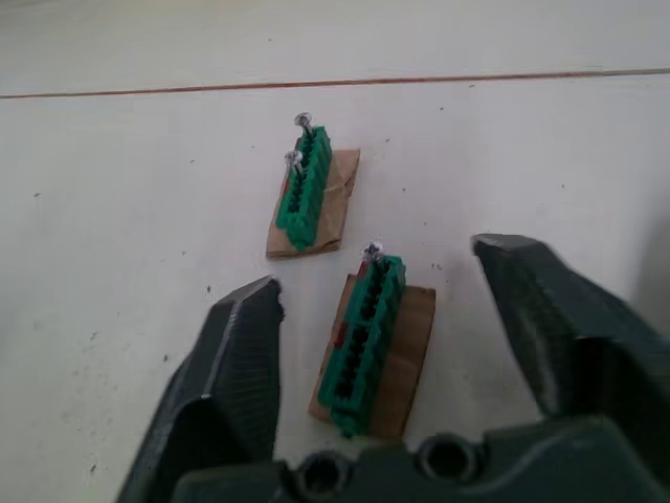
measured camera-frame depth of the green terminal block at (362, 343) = 98 millimeters
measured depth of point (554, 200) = 116 millimeters
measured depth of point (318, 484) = 62 millimeters
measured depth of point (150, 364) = 124 millimeters
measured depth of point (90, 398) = 123 millimeters
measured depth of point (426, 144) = 141 millimeters
